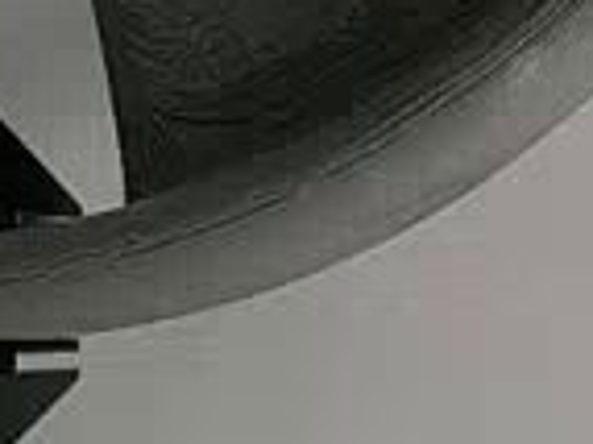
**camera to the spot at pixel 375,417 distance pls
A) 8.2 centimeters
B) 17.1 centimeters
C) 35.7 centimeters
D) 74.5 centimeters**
C)

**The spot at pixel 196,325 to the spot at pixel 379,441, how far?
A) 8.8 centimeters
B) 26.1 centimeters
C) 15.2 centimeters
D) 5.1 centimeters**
A)

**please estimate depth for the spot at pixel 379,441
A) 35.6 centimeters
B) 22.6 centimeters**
A)

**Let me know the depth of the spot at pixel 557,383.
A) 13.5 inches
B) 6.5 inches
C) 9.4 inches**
A)

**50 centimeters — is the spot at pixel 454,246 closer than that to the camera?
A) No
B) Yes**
B)

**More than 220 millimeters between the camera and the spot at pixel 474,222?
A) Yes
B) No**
A)

